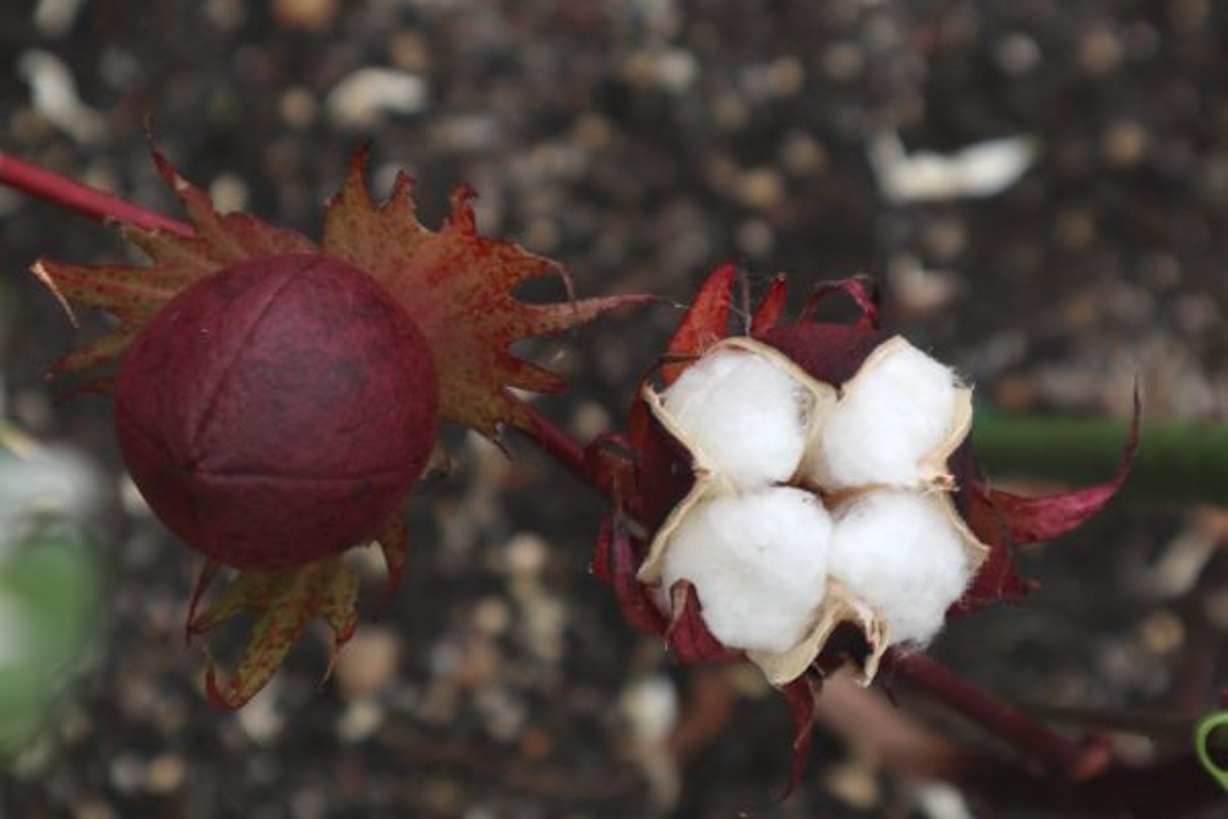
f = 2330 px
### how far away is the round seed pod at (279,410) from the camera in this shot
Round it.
29 cm

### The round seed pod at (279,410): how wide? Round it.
4 cm

